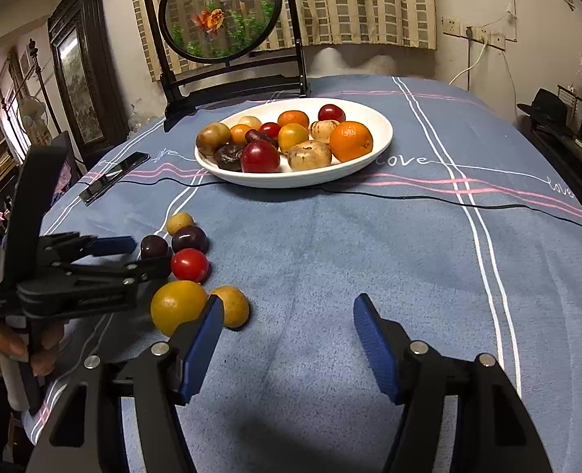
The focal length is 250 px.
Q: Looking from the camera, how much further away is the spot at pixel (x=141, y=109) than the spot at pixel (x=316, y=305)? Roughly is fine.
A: 1122 millimetres
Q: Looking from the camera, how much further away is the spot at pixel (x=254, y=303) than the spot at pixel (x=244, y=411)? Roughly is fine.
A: 52 millimetres
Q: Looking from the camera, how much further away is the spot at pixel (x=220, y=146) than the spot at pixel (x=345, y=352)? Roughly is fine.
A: 148 millimetres
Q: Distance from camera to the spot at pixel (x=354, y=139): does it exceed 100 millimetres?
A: yes
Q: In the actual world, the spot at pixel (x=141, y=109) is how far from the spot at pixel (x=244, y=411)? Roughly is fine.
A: 1781 millimetres
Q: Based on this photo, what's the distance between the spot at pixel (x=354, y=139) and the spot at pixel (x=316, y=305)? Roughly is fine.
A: 159 millimetres
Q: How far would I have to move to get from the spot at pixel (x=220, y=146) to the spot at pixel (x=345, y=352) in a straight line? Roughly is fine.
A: 258 millimetres
